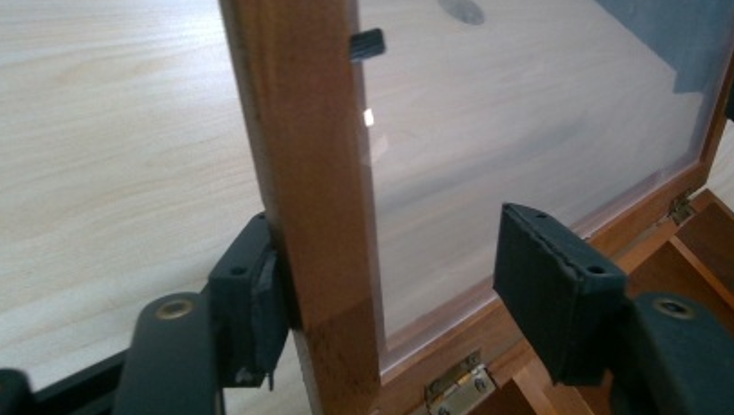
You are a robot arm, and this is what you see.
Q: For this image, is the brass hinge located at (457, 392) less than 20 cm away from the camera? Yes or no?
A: yes
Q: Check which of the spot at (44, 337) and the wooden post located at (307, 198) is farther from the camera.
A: the spot at (44, 337)
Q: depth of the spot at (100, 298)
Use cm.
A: roughly 14.7 cm
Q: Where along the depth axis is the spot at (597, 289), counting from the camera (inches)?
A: roughly 2.6 in
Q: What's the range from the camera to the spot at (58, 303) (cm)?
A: roughly 14.1 cm
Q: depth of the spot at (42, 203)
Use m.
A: roughly 0.158 m
